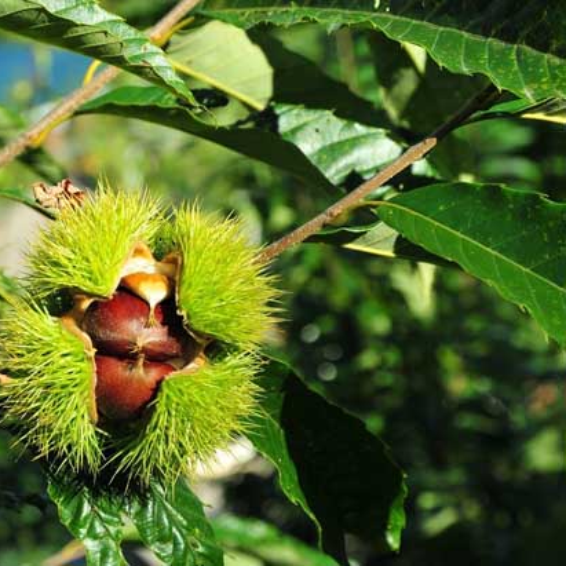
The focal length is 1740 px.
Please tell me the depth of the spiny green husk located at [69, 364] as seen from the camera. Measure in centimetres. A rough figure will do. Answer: Around 47 centimetres.
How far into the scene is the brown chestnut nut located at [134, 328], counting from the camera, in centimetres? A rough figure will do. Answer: Around 47 centimetres.
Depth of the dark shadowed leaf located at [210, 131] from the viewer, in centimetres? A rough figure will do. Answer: Around 55 centimetres.
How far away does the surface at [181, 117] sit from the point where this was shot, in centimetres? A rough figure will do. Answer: Around 55 centimetres.
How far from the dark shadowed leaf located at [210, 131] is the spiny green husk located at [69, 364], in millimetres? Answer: Around 116 millimetres.
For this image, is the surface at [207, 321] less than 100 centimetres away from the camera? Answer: Yes.
